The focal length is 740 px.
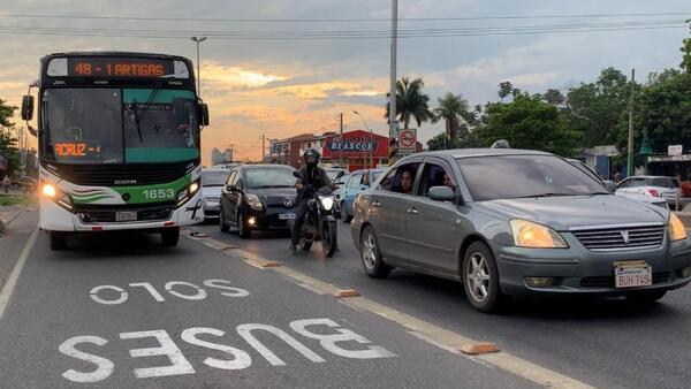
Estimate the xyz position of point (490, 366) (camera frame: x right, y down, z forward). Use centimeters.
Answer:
(104, 124, 530)

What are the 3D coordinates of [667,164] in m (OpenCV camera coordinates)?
(19.85, -1.88, 45.47)

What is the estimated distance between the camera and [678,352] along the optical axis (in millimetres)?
5586

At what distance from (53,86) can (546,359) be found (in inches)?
365

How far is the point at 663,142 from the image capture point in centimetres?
4888

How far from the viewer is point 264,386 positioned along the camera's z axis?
16.1 feet

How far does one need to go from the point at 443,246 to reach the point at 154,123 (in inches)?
255

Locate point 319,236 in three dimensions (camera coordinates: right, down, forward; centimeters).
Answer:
(-43, 70, 1225)

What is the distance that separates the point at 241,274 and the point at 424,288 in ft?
8.88

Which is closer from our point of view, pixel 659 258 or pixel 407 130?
pixel 659 258

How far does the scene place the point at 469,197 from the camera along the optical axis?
744 centimetres

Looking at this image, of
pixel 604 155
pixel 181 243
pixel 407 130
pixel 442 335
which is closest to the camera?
pixel 442 335

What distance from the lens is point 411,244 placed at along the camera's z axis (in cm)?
832

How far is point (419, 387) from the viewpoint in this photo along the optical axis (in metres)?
4.85

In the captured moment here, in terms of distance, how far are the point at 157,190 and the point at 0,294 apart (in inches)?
147

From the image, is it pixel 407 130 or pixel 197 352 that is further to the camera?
pixel 407 130

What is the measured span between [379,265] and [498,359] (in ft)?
12.7

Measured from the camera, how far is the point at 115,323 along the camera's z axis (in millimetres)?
6926

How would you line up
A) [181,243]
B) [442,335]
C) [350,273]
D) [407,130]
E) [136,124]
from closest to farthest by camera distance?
[442,335] → [350,273] → [136,124] → [181,243] → [407,130]

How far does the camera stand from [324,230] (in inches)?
478

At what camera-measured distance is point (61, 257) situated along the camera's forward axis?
40.5 ft

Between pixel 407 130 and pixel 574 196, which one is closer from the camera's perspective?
pixel 574 196

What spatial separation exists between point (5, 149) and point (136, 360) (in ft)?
185
